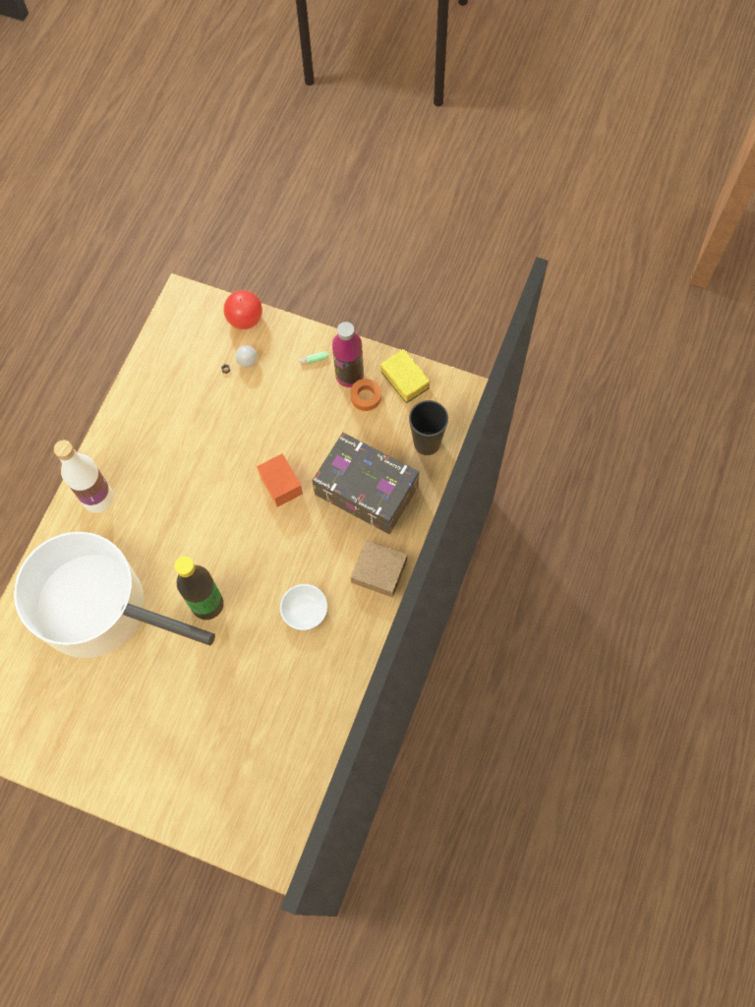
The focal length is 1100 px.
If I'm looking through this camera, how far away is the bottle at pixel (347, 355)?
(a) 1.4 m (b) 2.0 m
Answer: b
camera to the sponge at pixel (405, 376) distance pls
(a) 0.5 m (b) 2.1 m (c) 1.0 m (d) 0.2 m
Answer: b
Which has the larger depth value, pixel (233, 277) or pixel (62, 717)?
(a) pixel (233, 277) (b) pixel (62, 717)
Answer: a
